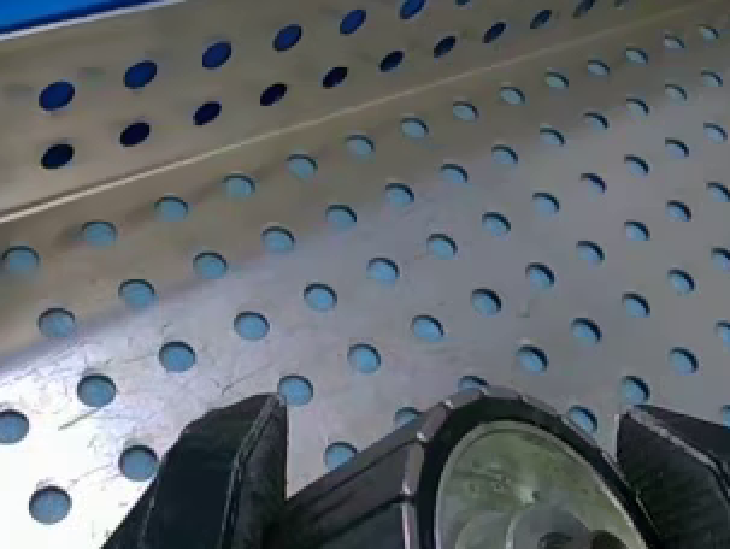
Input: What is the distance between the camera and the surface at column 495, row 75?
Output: 227 mm
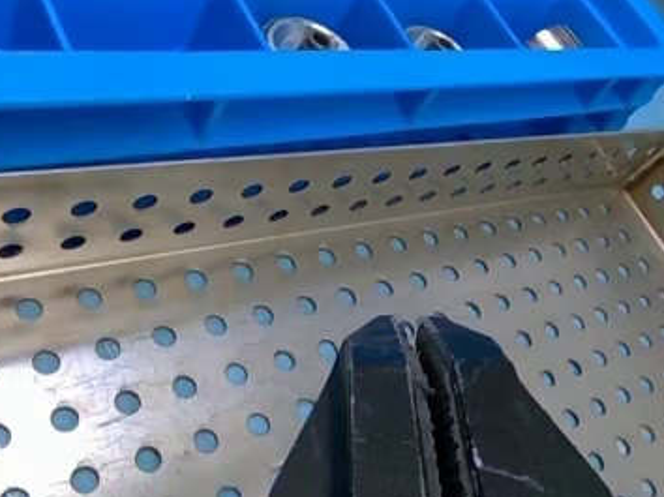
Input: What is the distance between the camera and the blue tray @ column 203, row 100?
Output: 169 mm
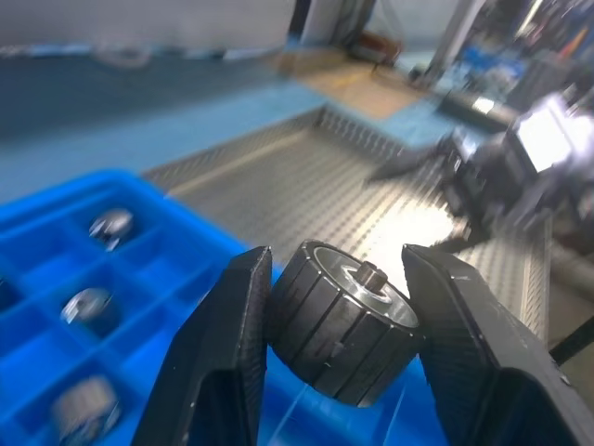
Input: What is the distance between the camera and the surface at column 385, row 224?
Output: 469 mm
